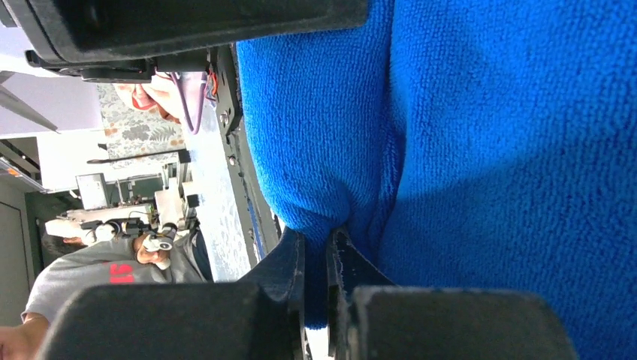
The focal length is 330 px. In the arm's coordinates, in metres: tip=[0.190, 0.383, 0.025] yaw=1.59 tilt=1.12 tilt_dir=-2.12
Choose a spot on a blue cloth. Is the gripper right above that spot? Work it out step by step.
Blue cloth: pixel (441, 119)
Where the gripper would land: (350, 213)
Offset right in the picture ≈ 0.045 m
Offset up in the picture ≈ 0.052 m
Picture right, in the arm's axes = (cos(yaw), sin(yaw)) = (cos(1.59), sin(1.59)) = (-0.019, 1.000)
Picture up, in the arm's axes = (-sin(yaw), cos(yaw)) = (-1.000, -0.019)
Move = offset right × picture right + offset up × picture up = 0.045 × (-0.019, 1.000) + 0.052 × (-1.000, -0.019) = (-0.053, 0.044) m
Target = tip + move = (0.190, 0.383) + (-0.053, 0.044) = (0.137, 0.427) m
Distance to move = √((-0.053)² + 0.044²) = 0.069 m
Lined up (within 0.02 m)? 0.069 ≥ 0.02, so no
